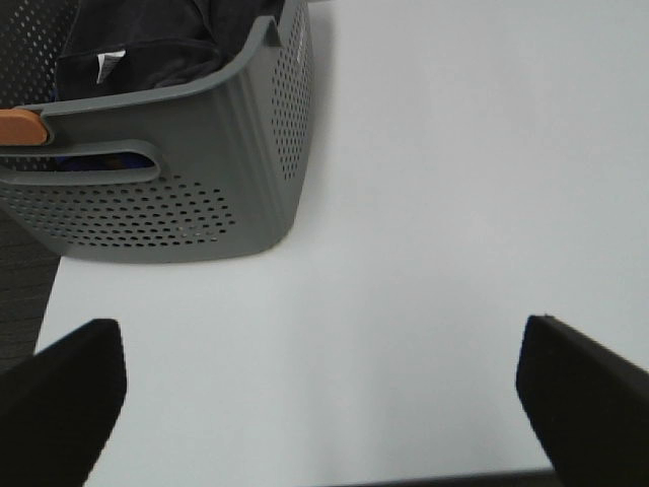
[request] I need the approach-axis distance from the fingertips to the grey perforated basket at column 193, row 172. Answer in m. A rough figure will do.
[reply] approximately 0.22 meters
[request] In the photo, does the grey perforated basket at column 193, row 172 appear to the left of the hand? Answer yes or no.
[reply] yes
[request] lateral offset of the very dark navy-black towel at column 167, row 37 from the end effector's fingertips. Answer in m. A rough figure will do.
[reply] 0.14 meters left
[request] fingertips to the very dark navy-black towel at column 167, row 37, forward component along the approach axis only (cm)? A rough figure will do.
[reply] approximately 41 centimeters
